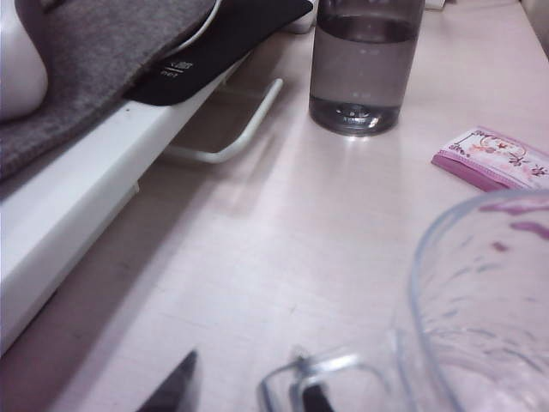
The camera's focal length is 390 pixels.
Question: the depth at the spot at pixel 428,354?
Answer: 17.1 cm

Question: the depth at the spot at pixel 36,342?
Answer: 16.8 cm

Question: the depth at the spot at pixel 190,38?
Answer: 24.6 cm

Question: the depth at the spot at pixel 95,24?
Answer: 22.9 cm

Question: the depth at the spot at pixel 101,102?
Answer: 18.5 cm

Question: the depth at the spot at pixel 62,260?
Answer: 14.2 cm

